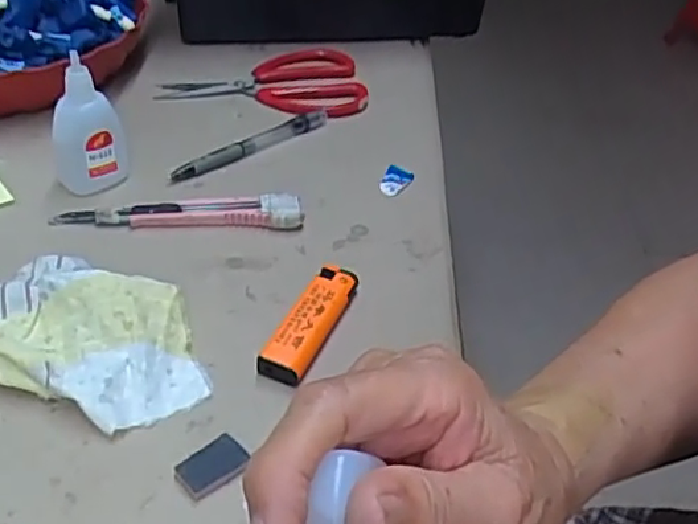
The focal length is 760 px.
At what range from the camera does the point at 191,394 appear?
373 mm

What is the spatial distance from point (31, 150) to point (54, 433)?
0.758ft

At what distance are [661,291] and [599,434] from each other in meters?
0.120

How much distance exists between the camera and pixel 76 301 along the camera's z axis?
1.242ft

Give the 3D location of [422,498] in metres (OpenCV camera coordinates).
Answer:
(0.019, 0.062, 0.204)

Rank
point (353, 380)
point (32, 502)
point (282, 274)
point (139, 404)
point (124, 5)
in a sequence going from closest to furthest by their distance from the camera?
1. point (353, 380)
2. point (32, 502)
3. point (139, 404)
4. point (282, 274)
5. point (124, 5)

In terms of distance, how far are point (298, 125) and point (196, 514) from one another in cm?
30.8

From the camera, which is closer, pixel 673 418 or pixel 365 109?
pixel 673 418

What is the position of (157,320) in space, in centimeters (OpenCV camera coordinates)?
(-9.7, 3.0, 38.8)

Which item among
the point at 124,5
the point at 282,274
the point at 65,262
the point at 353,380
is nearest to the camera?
the point at 353,380

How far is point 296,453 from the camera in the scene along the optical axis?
196mm

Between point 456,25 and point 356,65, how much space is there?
0.128 metres

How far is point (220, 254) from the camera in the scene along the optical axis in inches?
17.81

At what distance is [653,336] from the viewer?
356mm

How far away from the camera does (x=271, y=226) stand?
0.470m

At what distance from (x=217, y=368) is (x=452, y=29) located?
17.04 inches

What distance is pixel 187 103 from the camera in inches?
22.84

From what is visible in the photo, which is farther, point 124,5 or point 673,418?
point 124,5

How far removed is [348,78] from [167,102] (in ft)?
0.481

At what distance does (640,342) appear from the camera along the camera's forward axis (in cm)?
35.0

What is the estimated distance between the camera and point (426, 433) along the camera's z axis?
0.222m

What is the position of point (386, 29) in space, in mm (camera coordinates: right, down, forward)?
(34, -207, 668)

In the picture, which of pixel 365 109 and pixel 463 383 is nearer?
pixel 463 383
